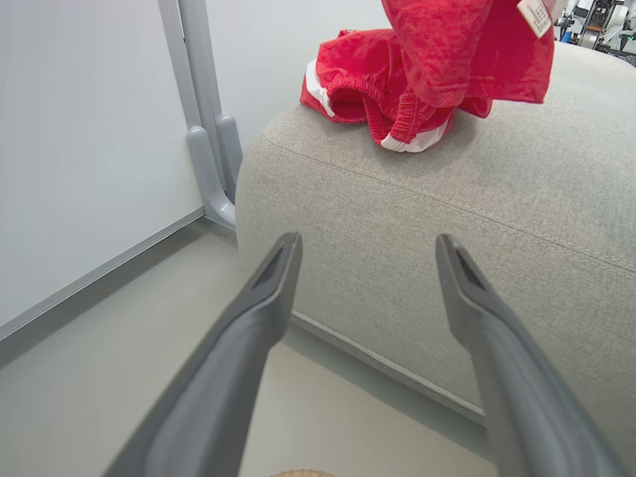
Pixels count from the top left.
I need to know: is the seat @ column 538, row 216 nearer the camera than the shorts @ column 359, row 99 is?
Yes

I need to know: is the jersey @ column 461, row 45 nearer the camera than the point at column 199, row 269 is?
Yes

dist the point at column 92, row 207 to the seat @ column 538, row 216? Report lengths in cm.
61.3 centimetres

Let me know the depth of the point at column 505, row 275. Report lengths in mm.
270 millimetres

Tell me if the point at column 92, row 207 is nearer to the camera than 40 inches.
Yes

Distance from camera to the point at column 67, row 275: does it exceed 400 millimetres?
Yes

